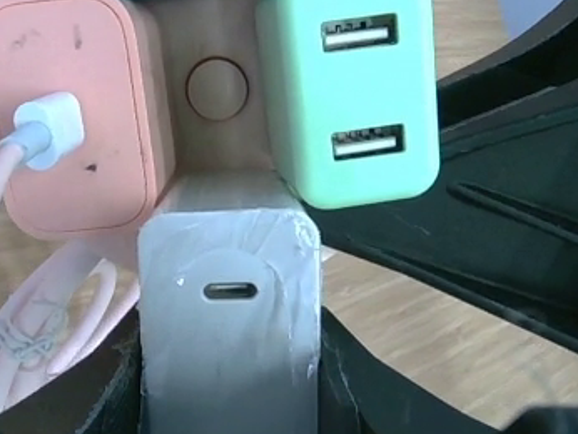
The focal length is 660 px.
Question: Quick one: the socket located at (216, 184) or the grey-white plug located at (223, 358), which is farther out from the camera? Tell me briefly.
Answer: Farther: the socket

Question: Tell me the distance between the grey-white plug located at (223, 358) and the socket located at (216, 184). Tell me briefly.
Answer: That's roughly 1.5 inches.

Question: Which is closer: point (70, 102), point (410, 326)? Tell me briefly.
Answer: Looks like point (70, 102).

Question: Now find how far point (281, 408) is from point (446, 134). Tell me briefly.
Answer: About 2.8 inches, straight-line.

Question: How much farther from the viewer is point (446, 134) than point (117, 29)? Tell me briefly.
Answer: 1.2 inches behind.

